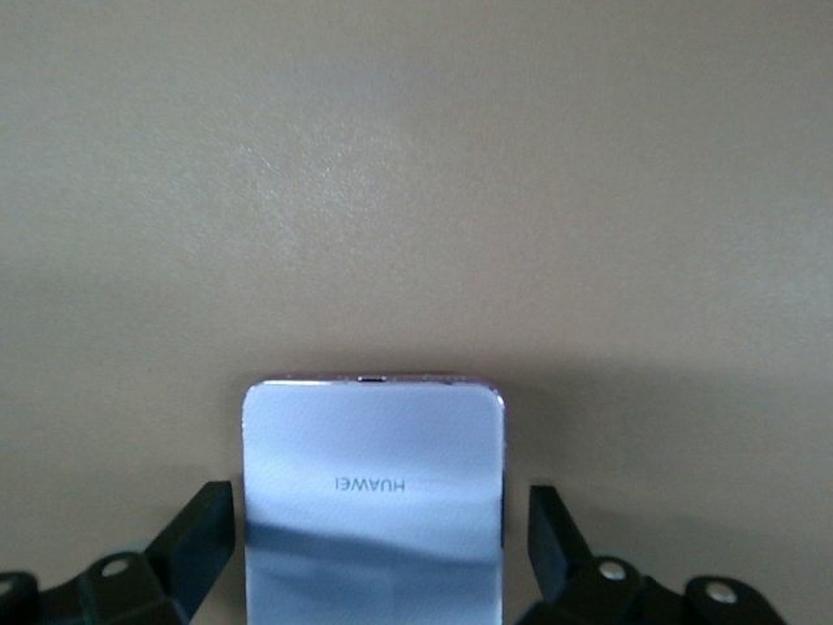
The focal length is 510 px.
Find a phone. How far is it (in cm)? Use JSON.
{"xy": [374, 472], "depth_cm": 14.2}
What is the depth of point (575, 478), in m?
0.16
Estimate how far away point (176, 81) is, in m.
0.15
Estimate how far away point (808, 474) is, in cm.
15.6
